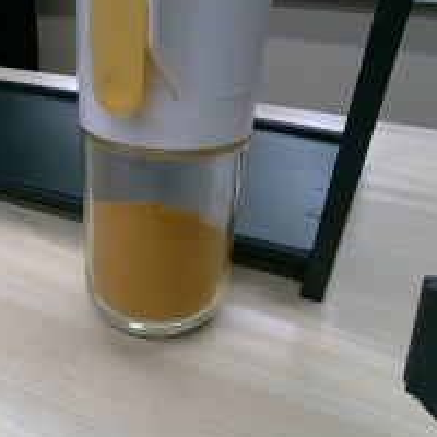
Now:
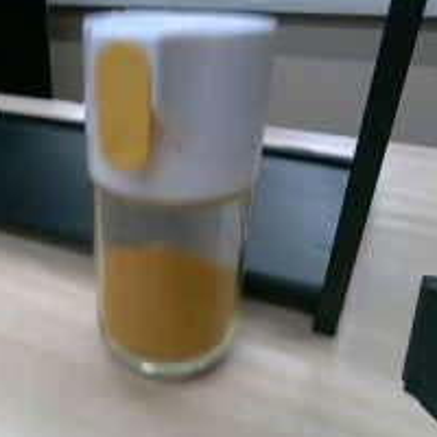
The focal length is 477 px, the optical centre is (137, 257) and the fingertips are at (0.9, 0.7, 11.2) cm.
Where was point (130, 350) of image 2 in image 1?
[117, 310]
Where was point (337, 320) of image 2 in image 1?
[325, 286]
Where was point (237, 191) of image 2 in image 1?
[231, 142]
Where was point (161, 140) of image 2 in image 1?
[156, 84]
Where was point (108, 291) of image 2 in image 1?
[96, 245]
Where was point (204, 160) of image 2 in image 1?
[199, 107]
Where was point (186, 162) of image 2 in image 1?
[181, 109]
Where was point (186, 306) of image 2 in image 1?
[176, 264]
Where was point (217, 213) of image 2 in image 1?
[210, 165]
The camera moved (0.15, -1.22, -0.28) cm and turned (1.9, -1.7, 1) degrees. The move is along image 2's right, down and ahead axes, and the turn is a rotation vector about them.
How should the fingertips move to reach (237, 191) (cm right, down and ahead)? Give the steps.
In image 1: (231, 142)
Lens distortion: small
Without the rotation = (231, 142) rotated by (-1.9, 1.7, -1) degrees = (243, 156)
Shift in y = 156 - 191 = -35 px
Pixels from centre = 156 - 257 = -101 px
Depth = (focal length * move down - pixels from centre * move ahead) / shift = (477 * (-1.22) - (-101) * (-0.28)) / (-35) = (-581.94 - 28.28) / (-35) = -610.22 / (-35) = 17.4 cm
Right of the camera = (x - centre x) * depth / focal length = (237 - 137) * 17.4 / 477 = 3.6 cm
Down from the camera = (y - centre y) * depth / focal length = (191 - 257) * 17.4 / 477 = -2.4 cm
Offset = (right, down, depth) - fingertips = (3.6, -2.4, 17.4) - (0.9, 0.7, 11.2) = (2.7, -3.1, 6.2) cm
Is that point where the fingertips would close? no
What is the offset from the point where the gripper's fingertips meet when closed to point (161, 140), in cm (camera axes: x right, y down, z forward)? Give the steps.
In image 1: (156, 84)
Lens distortion: small
Without the rotation = (156, 84) rotated by (-1.9, 1.7, -1) degrees = (167, 101)
Shift in y = 101 - 140 = -39 px
Pixels from centre = 101 - 257 = -156 px
Depth = (focal length * move down - pixels from centre * move ahead) / shift = (477 * (-1.22) - (-156) * (-0.28)) / (-39) = (-581.94 - 43.68) / (-39) = -625.62 / (-39) = 16.0 cm
Right of the camera = (x - centre x) * depth / focal length = (161 - 137) * 16.0 / 477 = 0.8 cm
Down from the camera = (y - centre y) * depth / focal length = (140 - 257) * 16.0 / 477 = -3.9 cm
Offset = (right, down, depth) - fingertips = (0.8, -3.9, 16.0) - (0.9, 0.7, 11.2) = (-0.1, -4.6, 4.8) cm
Is that point where the fingertips would close? no
